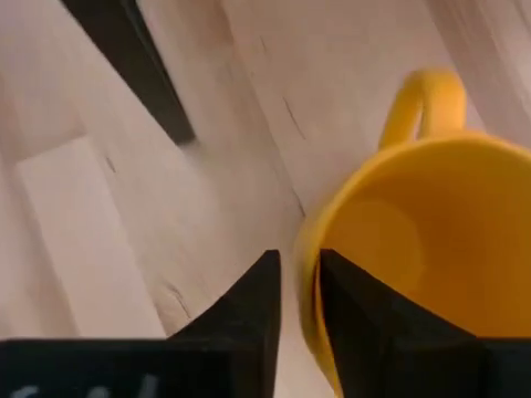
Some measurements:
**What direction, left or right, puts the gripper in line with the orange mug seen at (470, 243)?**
Right

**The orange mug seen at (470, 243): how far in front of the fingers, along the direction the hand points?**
3.5 centimeters

